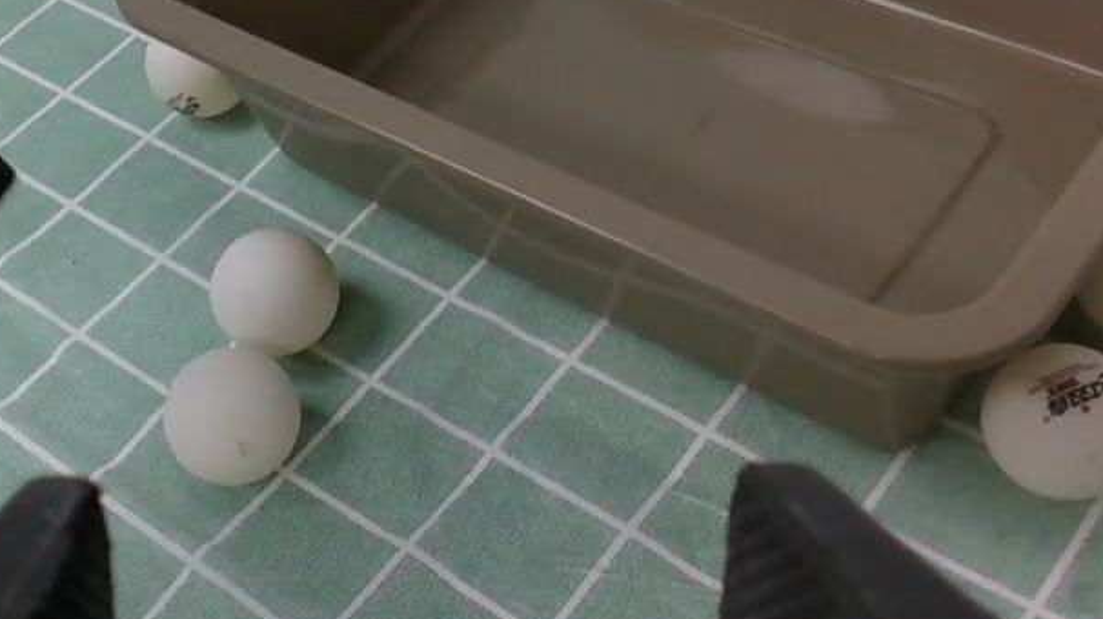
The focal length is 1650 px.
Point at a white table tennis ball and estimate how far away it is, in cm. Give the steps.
Pixel: (1062, 416)
Endpoints: (1064, 345), (1064, 499)
Apparent size = 499 - 345 = 154 px
Real size ≈ 3.9 cm
Distance = focal length × real size / apparent size = 1650 × 3.9 / 154 = 41.8 cm
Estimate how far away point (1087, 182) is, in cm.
39.9
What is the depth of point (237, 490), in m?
0.494
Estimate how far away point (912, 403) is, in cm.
42.5
